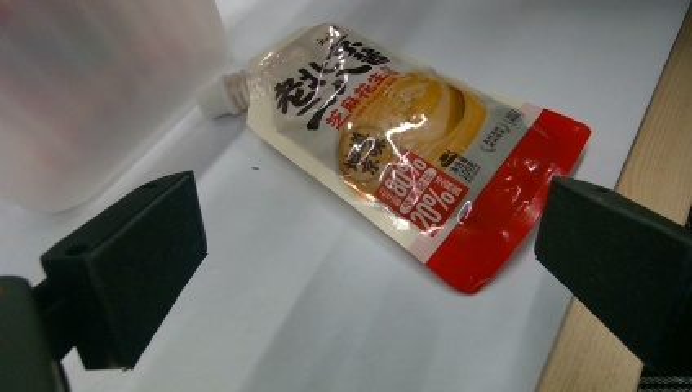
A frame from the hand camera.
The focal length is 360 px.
Input: camera to pixel x=214, y=213 distance pls
(in cm) A rough figure will do. Digits only.
Output: 16
Input: In terms of distance from the camera, does pixel x=454, y=267 exceed pixel x=129, y=271? (yes/no)
Output: Yes
Input: Do you see a spouted sauce pouch anywhere? (yes/no)
Output: Yes
